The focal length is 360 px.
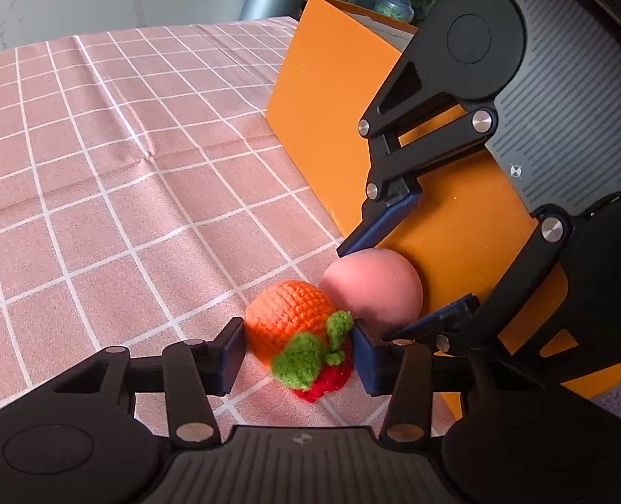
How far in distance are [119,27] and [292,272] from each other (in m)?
1.396

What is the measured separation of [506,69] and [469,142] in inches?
1.21

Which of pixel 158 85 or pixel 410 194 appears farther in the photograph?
pixel 158 85

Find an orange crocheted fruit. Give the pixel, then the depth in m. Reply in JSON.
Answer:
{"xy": [290, 314], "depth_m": 0.134}

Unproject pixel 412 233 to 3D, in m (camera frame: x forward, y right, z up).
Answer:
(0.184, 0.054, 0.010)

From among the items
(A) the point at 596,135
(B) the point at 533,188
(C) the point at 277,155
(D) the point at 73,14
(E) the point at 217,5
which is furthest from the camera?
(E) the point at 217,5

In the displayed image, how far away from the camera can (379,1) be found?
6.409 ft

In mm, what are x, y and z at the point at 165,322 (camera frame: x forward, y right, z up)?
(152, -66, -32)

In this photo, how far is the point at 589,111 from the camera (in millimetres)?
76

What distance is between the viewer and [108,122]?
215 millimetres

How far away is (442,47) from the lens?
0.115 meters

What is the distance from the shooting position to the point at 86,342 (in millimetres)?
130

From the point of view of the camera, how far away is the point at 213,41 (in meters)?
0.352

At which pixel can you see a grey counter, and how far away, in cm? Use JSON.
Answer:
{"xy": [84, 10], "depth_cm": 86.6}

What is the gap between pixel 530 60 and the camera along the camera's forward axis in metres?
0.088

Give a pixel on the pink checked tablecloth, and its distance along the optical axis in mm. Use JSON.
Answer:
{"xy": [84, 192], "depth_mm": 174}

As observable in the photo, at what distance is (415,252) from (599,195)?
0.368 feet

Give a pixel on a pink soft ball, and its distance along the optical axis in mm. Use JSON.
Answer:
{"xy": [373, 290], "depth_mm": 161}

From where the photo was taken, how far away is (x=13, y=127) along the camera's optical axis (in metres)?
0.179

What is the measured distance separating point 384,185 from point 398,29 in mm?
196

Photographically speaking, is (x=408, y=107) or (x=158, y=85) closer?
(x=408, y=107)

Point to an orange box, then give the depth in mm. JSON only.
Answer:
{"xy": [337, 91], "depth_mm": 214}
